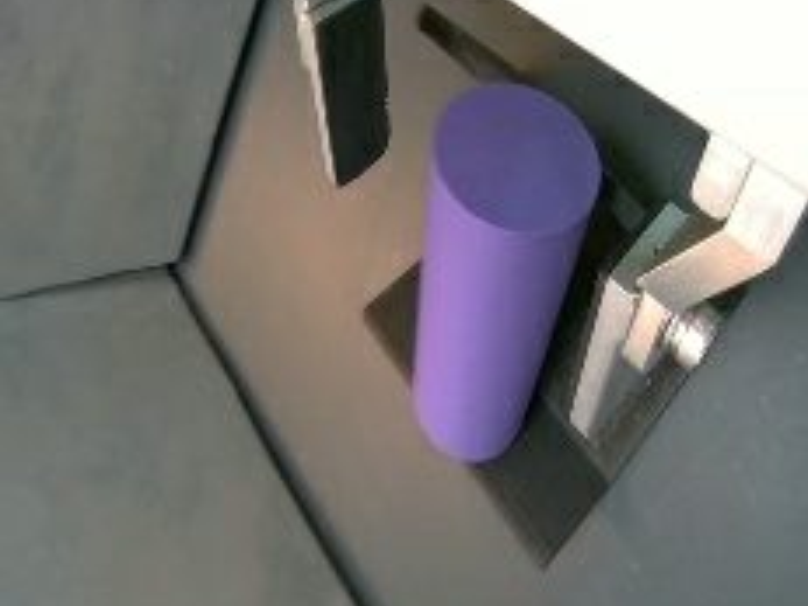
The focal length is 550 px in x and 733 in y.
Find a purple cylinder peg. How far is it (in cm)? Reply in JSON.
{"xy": [515, 176], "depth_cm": 15.3}
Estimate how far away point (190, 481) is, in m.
0.343
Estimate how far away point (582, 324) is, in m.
0.229
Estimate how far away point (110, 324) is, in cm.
38.9
